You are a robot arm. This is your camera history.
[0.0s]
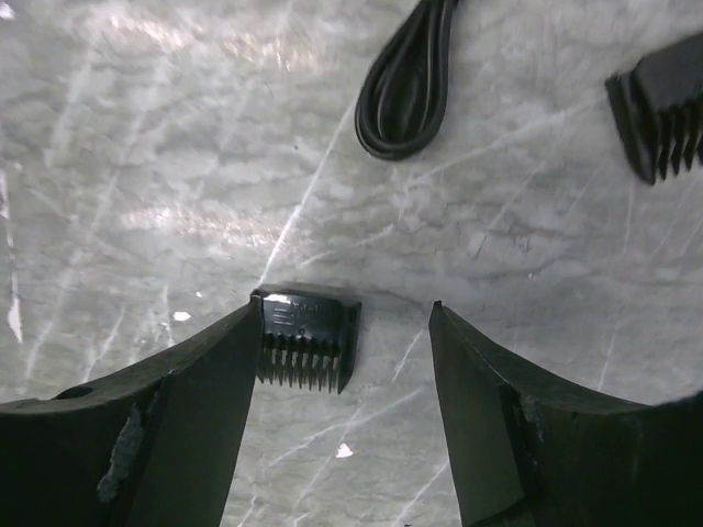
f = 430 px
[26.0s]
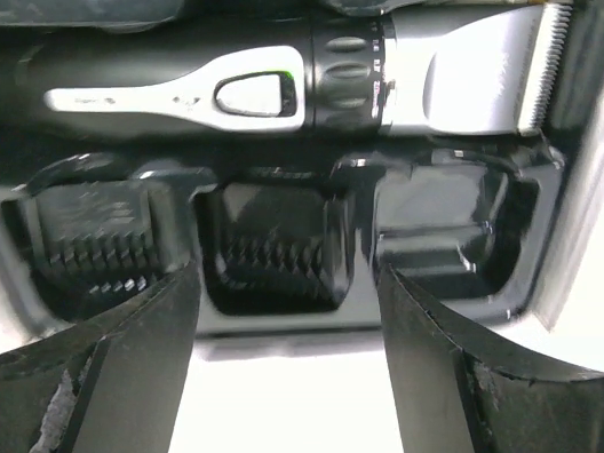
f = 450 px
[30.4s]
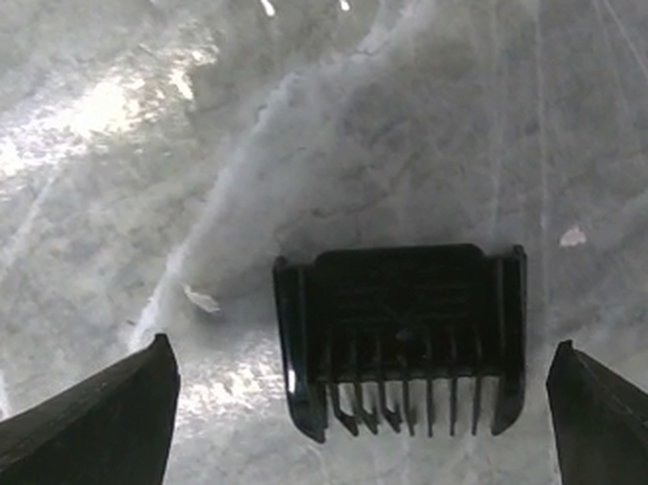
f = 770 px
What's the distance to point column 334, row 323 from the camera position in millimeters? 152
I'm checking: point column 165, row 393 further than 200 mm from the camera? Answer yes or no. no
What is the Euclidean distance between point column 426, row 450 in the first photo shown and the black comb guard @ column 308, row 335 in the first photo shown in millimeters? 88
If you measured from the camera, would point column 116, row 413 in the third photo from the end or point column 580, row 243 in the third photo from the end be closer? point column 116, row 413 in the third photo from the end
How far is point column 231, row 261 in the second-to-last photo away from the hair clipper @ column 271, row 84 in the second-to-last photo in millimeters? 65
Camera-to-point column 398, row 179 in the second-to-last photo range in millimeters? 144
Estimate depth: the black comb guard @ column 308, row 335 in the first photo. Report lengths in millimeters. 195
